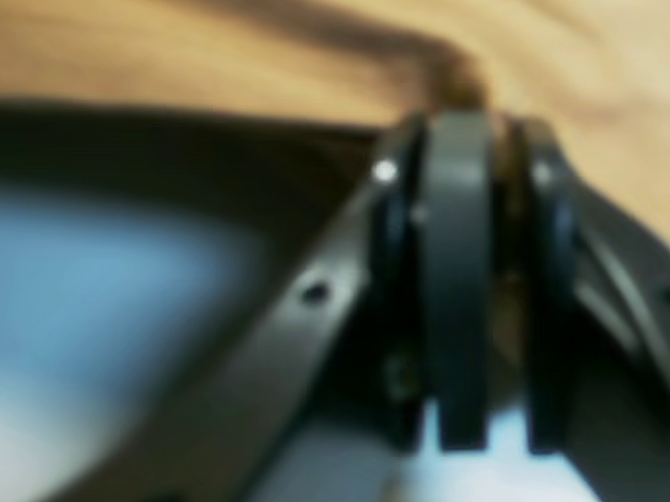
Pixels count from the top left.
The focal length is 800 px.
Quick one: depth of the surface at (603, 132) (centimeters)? 19.0 cm
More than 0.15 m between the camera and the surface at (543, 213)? no
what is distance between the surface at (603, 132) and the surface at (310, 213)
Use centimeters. 8.3 cm
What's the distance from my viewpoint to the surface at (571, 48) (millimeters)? 203 mm
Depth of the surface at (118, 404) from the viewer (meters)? 0.136 m
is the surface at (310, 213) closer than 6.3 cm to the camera no
